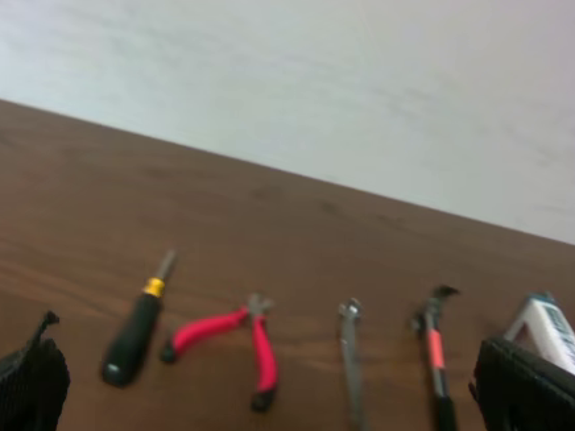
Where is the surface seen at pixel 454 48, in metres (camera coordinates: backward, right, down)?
(-0.538, 0.206, -0.207)

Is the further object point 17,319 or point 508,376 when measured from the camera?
point 17,319

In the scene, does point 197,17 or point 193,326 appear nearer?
point 193,326

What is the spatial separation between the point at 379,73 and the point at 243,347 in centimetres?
39.6

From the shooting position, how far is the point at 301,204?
0.549 metres

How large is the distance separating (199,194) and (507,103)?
0.415 m

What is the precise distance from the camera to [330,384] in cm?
31.5

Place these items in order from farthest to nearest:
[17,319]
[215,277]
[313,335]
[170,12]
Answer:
[170,12] → [215,277] → [313,335] → [17,319]

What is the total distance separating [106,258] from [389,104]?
0.406m

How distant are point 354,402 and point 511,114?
45.6 centimetres

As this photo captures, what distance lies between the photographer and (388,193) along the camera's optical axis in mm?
643

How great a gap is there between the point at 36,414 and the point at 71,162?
1.527 feet

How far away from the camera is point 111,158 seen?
523 mm

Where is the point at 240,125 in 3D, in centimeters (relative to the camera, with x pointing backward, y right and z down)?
(-59.5, -6.6, -12.5)

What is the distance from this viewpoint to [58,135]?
21.17 inches

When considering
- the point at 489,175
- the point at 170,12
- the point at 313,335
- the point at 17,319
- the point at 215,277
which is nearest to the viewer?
the point at 17,319

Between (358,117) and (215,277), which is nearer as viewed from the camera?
(215,277)

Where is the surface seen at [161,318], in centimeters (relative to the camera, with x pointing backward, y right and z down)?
(-32.4, -9.7, 7.9)

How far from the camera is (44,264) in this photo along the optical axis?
0.338m

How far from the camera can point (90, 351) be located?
282 millimetres

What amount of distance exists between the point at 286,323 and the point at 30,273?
0.685 feet

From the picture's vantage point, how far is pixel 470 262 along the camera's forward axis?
21.02 inches

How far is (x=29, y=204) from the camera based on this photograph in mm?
399
